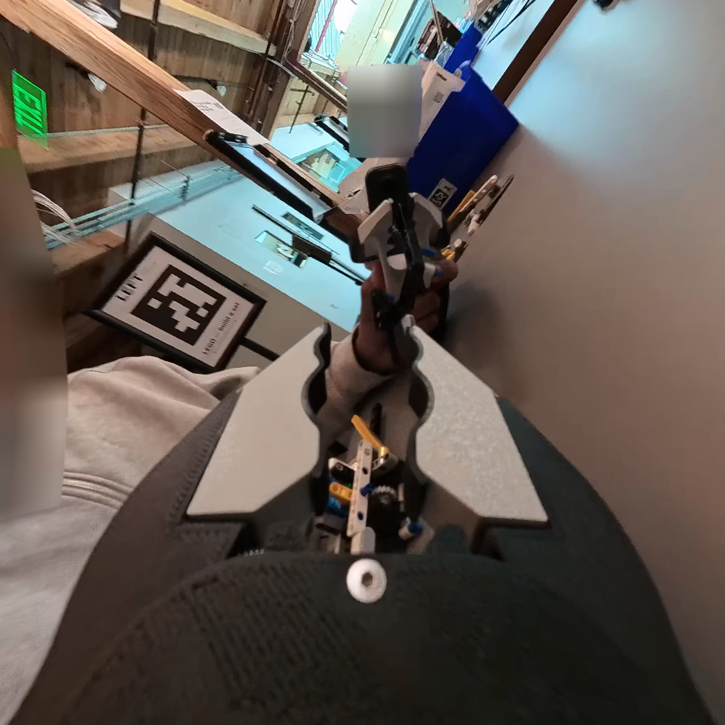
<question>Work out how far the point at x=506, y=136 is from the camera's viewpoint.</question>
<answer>Estimated at 0.452 metres.</answer>
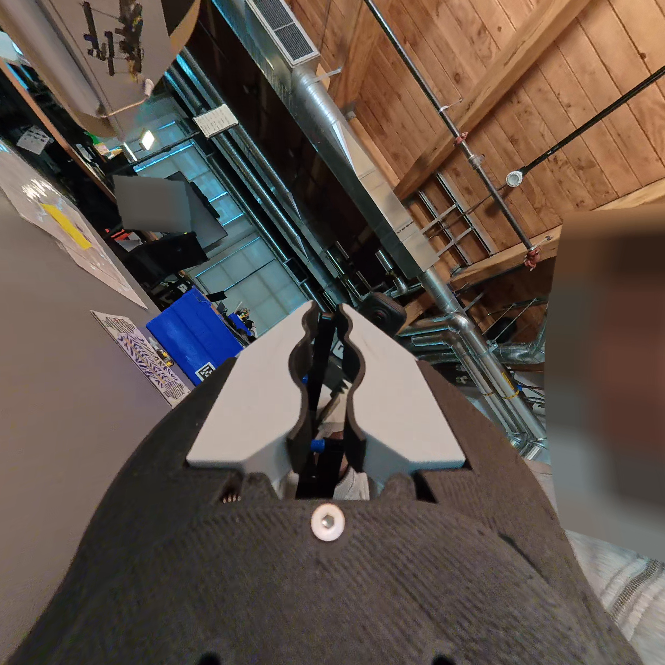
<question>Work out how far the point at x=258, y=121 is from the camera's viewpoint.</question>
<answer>Estimated at 4.636 metres.</answer>
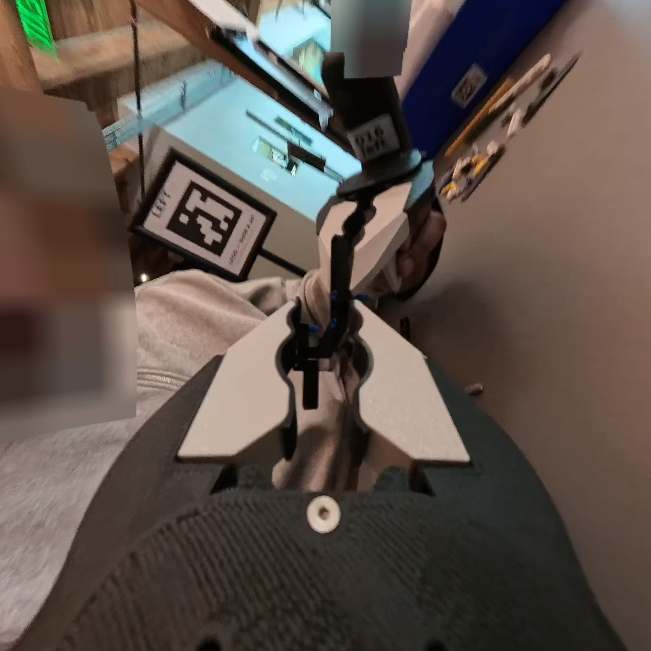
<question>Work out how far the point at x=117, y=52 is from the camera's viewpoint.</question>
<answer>Estimated at 2.937 metres.</answer>
